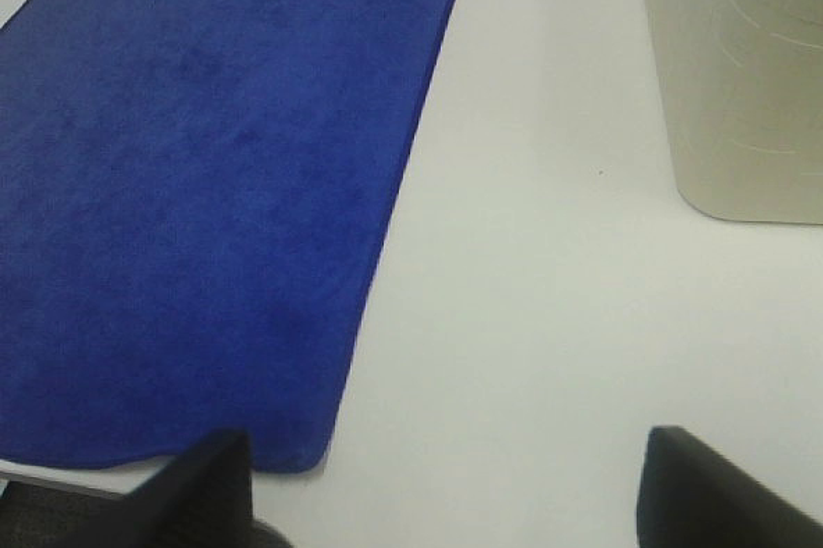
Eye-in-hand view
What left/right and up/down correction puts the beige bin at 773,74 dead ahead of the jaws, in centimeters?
right 15.5cm / up 5.3cm

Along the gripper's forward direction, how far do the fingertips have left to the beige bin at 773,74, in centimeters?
23.2cm

